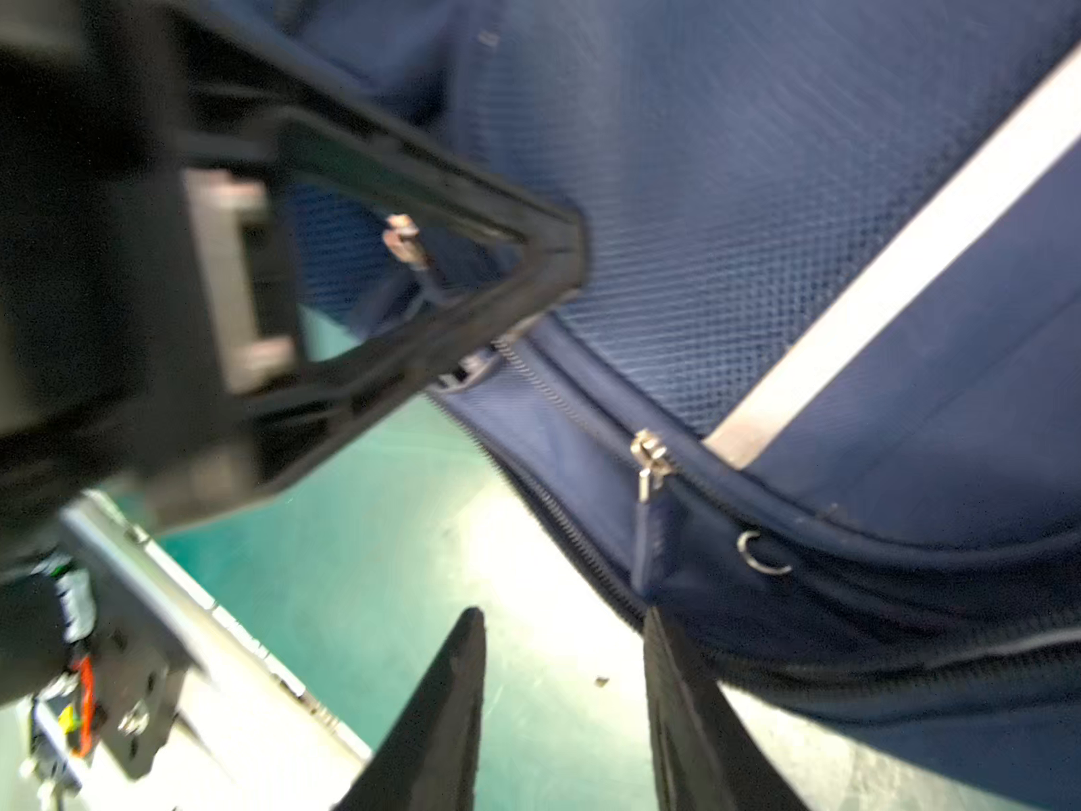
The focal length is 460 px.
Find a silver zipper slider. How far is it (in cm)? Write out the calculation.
Location: (647, 446)
Opposite edges: (647, 429), (657, 489)
Apparent span = √((657 - 647)² + (489 - 429)²) = 61 px
True span ≈ 1.6 cm
Depth = focal length · true span / apparent span = 460 · 1.6 / 61 = 12.1 cm
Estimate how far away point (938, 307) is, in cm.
9.3
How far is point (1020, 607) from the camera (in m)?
0.099
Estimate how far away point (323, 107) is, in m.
0.070
